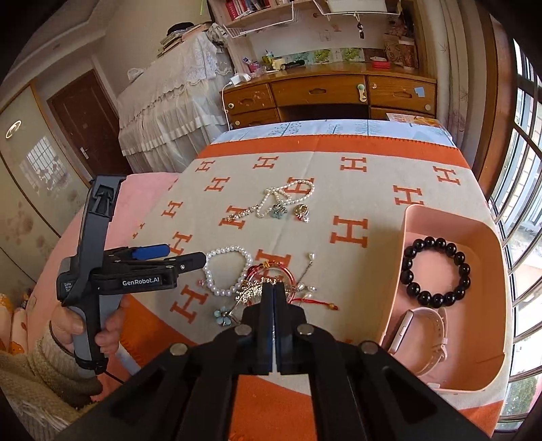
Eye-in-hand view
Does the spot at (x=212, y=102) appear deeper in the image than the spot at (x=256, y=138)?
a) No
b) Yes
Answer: b)
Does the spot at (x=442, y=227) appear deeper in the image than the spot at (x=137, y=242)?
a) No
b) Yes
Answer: a)
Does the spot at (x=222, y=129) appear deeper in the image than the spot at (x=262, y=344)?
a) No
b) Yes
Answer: b)
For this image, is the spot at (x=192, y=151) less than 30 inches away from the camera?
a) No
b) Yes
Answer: a)
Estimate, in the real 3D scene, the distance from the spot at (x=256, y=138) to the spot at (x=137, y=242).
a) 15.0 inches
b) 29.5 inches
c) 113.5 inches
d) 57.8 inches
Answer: a)
